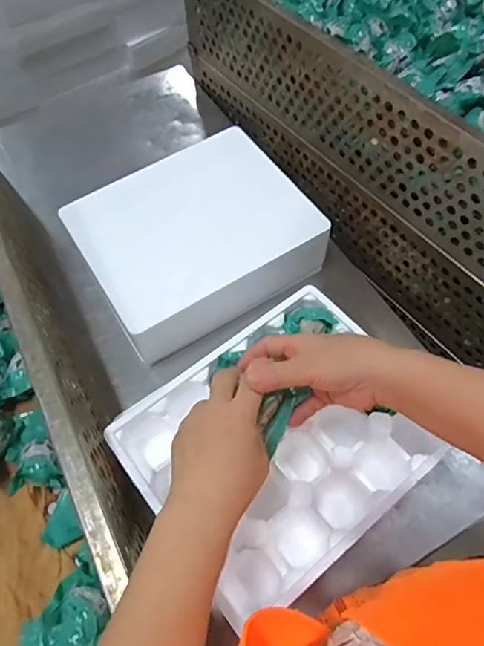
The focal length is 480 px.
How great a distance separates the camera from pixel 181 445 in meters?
0.370

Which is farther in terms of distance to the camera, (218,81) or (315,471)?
(218,81)

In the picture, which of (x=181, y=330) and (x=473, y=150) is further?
(x=181, y=330)

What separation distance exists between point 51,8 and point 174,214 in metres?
1.103

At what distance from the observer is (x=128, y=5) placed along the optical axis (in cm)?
142.6

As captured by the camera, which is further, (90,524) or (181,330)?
(181,330)

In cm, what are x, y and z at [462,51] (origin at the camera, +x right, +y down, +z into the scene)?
(28.7, -35.2, 62.9)

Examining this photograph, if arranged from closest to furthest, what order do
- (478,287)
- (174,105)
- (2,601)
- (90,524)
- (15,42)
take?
(90,524), (2,601), (478,287), (174,105), (15,42)

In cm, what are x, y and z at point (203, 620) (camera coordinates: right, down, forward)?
(-2.4, 18.5, 30.2)

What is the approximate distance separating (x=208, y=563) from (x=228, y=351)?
0.799 ft

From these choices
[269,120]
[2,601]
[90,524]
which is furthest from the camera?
[269,120]

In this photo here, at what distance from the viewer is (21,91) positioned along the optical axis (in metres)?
1.453

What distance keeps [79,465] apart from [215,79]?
2.392ft

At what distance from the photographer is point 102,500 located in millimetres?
395

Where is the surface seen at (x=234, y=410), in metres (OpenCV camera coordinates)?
(-0.005, 0.067, 0.369)

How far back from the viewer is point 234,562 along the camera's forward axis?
1.569 feet

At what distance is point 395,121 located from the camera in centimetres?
57.5

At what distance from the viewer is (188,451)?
359 millimetres

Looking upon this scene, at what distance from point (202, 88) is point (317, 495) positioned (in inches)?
29.91

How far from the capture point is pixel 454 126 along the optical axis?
0.510 metres

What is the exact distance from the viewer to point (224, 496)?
1.119 ft

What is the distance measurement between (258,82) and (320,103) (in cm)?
14.5

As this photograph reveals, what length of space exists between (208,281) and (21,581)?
38.1 centimetres
